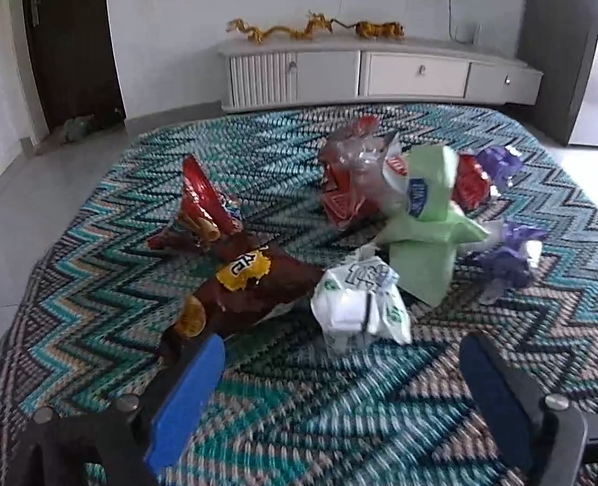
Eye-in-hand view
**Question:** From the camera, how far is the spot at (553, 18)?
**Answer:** About 1154 mm.

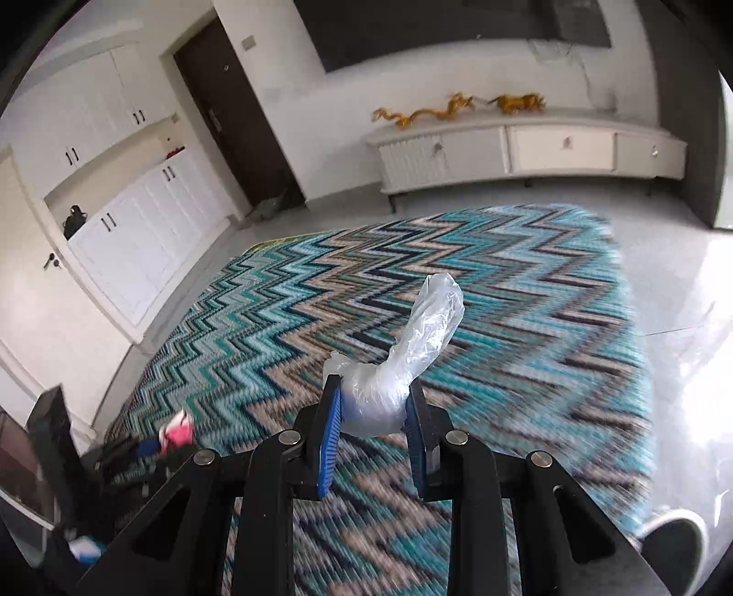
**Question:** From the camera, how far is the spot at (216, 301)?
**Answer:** About 390 mm.

